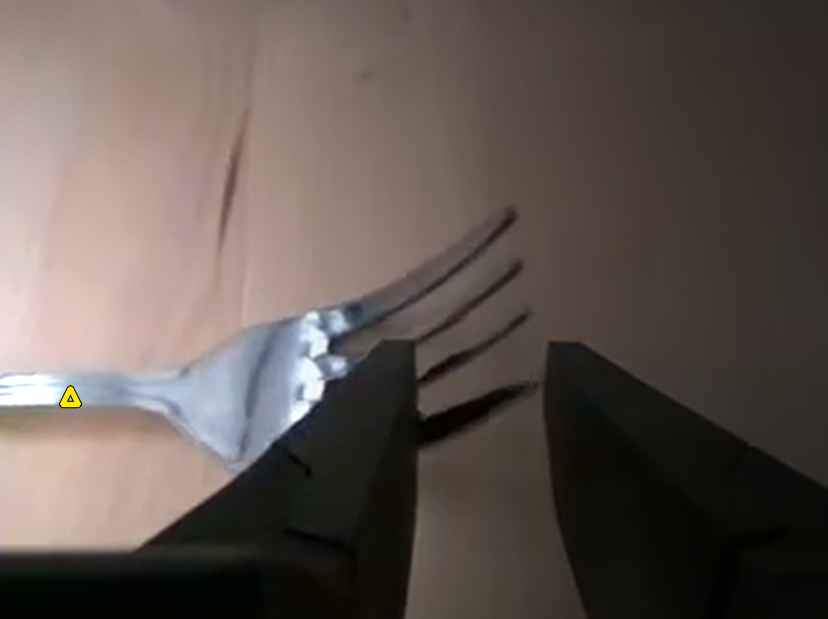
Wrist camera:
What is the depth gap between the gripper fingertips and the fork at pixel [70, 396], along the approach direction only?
Approx. 3.6 cm.
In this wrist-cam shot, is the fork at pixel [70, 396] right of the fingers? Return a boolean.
False
